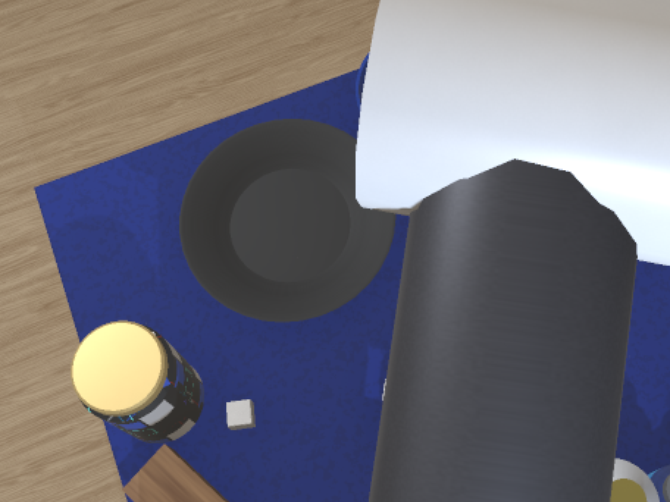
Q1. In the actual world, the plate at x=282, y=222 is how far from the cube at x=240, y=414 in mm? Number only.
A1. 176

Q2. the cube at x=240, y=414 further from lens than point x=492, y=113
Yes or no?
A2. Yes.

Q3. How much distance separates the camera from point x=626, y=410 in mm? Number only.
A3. 858

